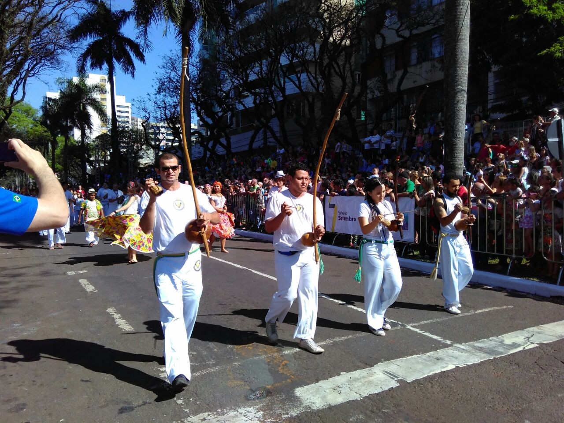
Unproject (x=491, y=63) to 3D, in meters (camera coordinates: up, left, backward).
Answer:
(6.04, -8.54, -19.39)

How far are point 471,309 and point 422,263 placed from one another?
9.88 ft

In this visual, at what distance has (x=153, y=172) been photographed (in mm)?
38750

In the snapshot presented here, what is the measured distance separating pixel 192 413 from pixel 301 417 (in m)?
0.82

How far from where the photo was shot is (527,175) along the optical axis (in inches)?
357

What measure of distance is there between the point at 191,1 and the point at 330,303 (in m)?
16.4

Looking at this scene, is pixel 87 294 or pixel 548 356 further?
pixel 87 294

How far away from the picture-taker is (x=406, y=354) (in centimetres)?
470

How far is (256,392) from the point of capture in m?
3.94

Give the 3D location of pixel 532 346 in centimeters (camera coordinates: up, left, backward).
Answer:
(-138, -257, -488)

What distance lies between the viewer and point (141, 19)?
1955cm

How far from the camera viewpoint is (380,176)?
1207 cm

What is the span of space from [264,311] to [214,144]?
33.9 metres

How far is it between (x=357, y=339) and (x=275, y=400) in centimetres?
166

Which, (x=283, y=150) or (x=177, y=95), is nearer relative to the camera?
(x=283, y=150)

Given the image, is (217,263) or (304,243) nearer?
(304,243)

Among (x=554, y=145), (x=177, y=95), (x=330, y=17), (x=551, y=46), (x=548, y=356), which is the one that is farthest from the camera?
(x=177, y=95)

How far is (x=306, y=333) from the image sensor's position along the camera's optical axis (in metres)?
4.80

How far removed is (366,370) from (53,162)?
201 ft

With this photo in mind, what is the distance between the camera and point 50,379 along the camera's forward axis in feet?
14.2

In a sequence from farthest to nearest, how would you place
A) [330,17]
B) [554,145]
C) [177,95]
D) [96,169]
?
[96,169], [177,95], [330,17], [554,145]

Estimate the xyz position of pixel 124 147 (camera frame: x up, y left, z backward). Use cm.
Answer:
(722, 1769, -5359)

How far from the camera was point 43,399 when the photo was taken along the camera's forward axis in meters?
3.93
